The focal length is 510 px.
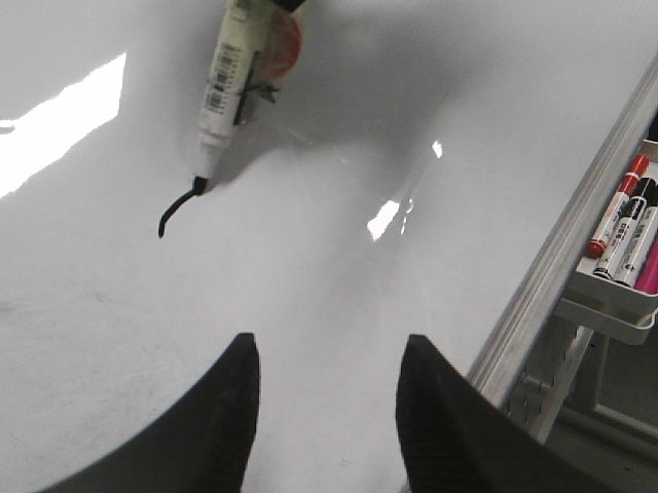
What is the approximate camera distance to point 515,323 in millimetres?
239

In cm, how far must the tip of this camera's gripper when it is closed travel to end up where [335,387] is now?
8.3

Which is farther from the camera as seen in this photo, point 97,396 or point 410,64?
point 410,64

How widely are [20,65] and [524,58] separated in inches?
10.49

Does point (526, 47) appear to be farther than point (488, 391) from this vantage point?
Yes

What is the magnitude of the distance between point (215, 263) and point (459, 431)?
0.435 ft

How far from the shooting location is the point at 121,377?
0.546 ft

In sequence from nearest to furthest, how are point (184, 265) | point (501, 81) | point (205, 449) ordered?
point (205, 449), point (184, 265), point (501, 81)

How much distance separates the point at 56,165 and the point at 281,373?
0.364ft

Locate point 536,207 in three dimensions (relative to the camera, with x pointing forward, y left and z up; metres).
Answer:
(0.270, -0.109, 0.010)

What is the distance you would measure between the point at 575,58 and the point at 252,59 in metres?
0.226

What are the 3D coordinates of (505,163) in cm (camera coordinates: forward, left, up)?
(27.3, -9.4, 3.3)

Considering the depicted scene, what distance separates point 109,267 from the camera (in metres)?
0.179

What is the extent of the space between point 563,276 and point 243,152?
0.168 meters

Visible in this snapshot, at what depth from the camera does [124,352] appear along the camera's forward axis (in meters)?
0.170

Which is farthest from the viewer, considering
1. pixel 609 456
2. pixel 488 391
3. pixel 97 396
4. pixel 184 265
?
pixel 609 456

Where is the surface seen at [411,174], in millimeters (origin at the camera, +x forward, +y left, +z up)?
(247, -40, 25)

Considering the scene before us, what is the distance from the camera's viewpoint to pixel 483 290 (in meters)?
0.241

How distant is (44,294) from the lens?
0.168 meters

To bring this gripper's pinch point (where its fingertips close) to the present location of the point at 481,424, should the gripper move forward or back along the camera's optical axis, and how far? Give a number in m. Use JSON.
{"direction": "back", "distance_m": 0.038}

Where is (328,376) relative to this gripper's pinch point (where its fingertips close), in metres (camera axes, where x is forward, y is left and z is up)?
(0.079, 0.000, -0.025)

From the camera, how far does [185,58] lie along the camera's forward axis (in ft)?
0.720

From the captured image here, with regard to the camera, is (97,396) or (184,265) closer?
(97,396)

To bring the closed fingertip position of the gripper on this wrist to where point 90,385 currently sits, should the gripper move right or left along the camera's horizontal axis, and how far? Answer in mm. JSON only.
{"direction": "left", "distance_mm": 75}

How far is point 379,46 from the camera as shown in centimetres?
26.6

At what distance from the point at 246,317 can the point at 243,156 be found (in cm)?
6.9

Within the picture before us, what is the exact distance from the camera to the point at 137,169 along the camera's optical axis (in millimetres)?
196
